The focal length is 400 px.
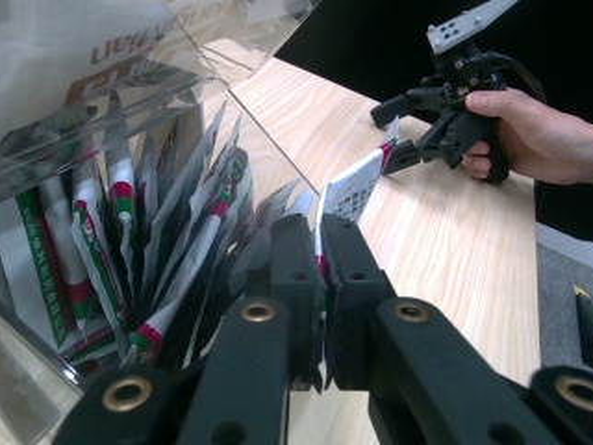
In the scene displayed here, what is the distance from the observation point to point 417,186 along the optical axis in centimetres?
38.8

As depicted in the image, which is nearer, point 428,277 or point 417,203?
point 428,277

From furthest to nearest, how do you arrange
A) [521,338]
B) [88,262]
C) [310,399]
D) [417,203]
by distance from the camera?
[417,203], [521,338], [310,399], [88,262]

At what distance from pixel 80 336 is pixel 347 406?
141mm

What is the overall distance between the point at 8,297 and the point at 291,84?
43.9 cm

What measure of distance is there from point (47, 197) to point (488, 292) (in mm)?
294

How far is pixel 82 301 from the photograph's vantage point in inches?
5.41

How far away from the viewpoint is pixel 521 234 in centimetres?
37.7

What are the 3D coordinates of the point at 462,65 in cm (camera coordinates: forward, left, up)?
(33.4, -13.4, 12.7)

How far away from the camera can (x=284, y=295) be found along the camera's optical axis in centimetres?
7.9

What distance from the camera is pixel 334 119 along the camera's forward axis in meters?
0.47

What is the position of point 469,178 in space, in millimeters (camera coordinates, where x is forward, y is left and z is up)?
(428, -179, 45)

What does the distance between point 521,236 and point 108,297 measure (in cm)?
36.5

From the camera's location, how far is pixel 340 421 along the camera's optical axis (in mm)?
209

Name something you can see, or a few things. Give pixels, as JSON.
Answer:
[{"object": "white sachet", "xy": [351, 190]}]

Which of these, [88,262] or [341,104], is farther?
[341,104]

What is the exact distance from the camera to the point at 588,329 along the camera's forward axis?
140.9 cm

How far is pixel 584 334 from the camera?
1.39 metres
